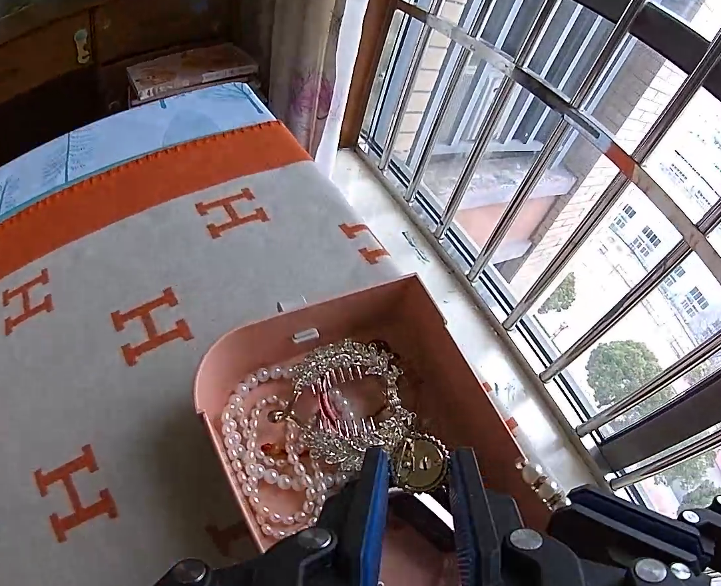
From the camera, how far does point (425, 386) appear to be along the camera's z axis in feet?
0.76

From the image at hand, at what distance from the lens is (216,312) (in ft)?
0.81

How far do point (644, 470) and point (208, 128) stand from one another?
29.72 inches

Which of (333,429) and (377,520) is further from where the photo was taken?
(333,429)

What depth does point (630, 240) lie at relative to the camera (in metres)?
0.45

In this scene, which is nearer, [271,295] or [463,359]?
[463,359]

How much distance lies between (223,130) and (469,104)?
46.5 centimetres

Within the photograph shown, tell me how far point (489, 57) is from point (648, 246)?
1.236 feet

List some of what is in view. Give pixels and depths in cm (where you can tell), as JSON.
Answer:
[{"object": "barred window", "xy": [646, 173]}, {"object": "round gold brooch", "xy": [423, 463], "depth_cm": 11.8}, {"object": "crystal hair comb", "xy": [341, 373], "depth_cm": 21.6}, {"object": "pearl necklace", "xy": [249, 443]}, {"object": "pink jewelry box", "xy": [387, 305], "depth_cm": 23.0}, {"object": "orange-and-cream H-pattern blanket", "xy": [80, 321], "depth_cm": 22.6}]

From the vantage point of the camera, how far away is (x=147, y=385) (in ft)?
0.69

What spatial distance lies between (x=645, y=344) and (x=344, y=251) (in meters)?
0.45

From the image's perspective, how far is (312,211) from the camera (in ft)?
1.03

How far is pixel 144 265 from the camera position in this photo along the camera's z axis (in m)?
0.26

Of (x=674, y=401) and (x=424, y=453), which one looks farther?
(x=674, y=401)

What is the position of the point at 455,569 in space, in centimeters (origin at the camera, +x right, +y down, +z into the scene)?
(4.5, 13.7, 16.6)

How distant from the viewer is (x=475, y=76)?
0.62 meters

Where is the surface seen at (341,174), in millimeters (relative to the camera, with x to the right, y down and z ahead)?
(-49, -277, 931)

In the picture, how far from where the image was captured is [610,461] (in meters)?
0.56
